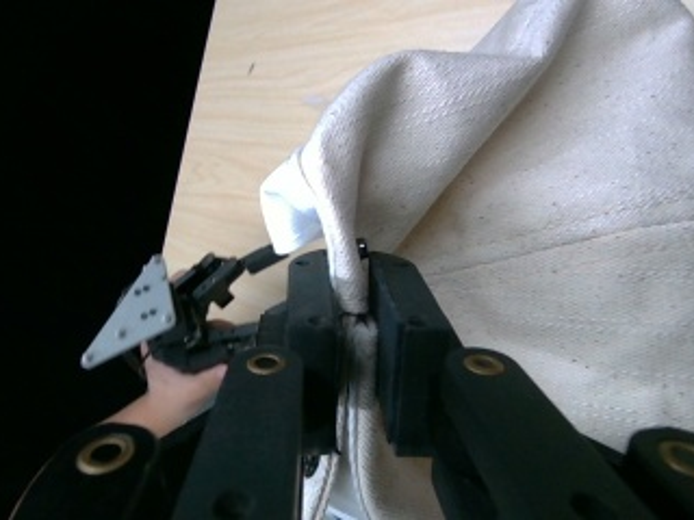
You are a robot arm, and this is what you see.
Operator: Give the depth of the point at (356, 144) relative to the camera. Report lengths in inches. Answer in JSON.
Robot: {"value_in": 4.3}
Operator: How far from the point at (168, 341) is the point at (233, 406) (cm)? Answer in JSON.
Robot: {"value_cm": 32.2}
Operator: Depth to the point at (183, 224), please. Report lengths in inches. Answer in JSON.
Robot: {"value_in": 24.3}
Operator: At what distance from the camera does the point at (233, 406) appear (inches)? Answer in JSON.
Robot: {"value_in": 2.4}
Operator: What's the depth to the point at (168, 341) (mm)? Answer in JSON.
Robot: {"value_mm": 355}
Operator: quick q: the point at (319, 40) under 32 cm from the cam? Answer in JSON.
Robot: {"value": false}
